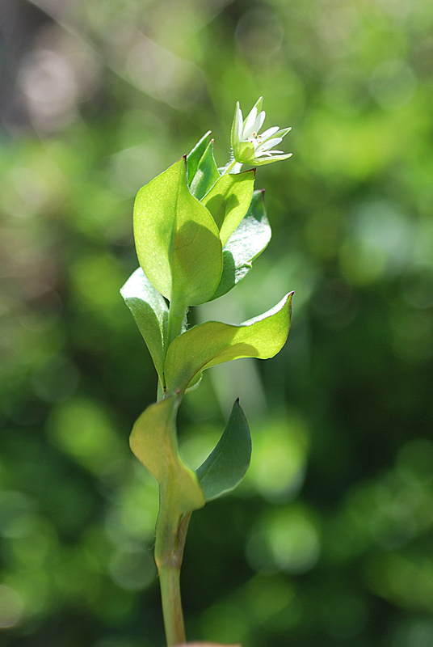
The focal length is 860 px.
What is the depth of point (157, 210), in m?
0.107
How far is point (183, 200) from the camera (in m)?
0.105
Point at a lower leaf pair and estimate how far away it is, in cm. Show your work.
Location: (173, 467)
Edges: (131, 436), (244, 475)
Apparent span = √((244 - 131)² + (475 - 436)²) = 120 px
True span ≈ 1.4 cm
Depth = focal length × true span / apparent span = 860 × 1.4 / 120 = 10.0 cm
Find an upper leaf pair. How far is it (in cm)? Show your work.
Location: (187, 230)
Edges: (166, 297), (207, 166)
Apparent span = √((207 - 166)² + (297 - 166)²) = 137 px
True span ≈ 1.7 cm
Depth = focal length × true span / apparent span = 860 × 1.7 / 137 = 10.7 cm
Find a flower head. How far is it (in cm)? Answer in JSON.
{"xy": [254, 139], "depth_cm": 11.6}
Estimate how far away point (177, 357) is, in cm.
10.6
